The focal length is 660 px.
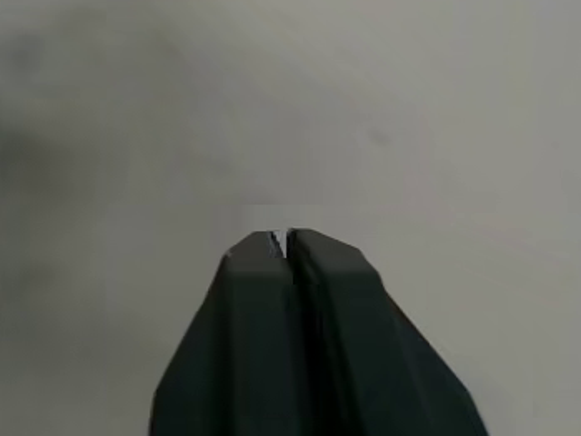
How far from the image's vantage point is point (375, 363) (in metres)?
0.07

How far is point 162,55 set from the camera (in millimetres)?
151

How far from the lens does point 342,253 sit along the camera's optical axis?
0.08m

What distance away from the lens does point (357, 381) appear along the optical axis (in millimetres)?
65

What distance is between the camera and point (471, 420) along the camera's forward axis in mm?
67

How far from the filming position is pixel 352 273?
0.08 m

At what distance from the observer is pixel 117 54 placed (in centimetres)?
14.5

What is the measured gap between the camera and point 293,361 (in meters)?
0.07

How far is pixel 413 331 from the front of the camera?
0.07m

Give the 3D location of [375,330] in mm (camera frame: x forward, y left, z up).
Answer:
(71, -9, -12)
